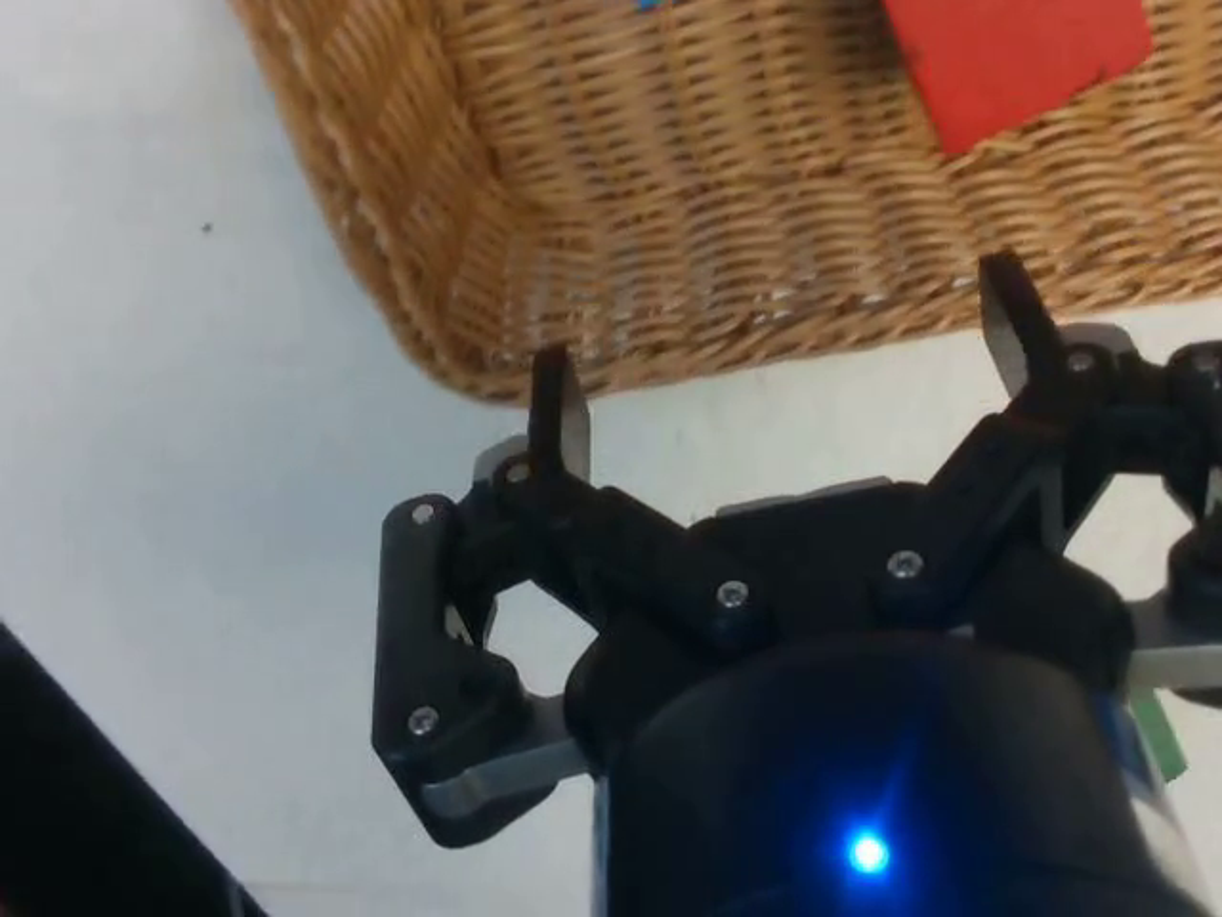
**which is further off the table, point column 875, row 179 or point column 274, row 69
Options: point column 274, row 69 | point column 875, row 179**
point column 274, row 69

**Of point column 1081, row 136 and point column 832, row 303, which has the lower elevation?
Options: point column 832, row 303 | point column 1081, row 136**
point column 1081, row 136

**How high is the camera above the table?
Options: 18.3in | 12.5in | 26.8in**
12.5in

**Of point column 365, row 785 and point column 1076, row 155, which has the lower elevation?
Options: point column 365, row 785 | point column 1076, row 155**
point column 365, row 785

